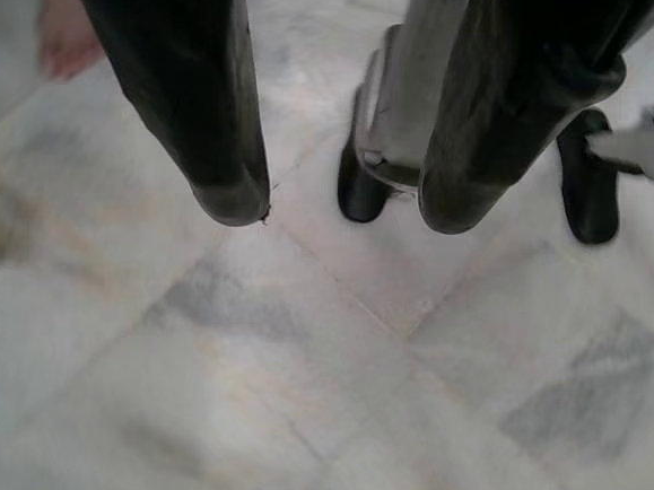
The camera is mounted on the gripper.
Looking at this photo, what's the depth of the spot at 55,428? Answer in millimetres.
It's about 598 mm away.
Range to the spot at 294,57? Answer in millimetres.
621 mm.
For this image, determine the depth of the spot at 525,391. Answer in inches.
24.2 in or so.
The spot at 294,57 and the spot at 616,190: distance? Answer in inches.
Close to 18.9 in.
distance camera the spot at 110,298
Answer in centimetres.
Close to 60.6 cm.
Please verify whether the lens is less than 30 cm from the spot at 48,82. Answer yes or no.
no
